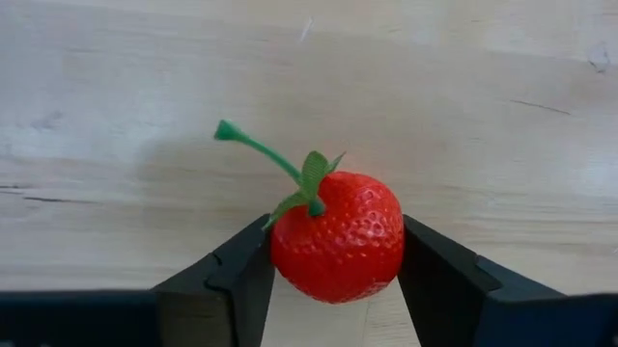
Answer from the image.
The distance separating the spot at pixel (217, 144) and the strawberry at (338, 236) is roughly 2 inches.
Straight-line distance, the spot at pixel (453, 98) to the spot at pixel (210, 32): 3 inches.
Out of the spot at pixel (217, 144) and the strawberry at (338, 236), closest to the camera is the strawberry at (338, 236).
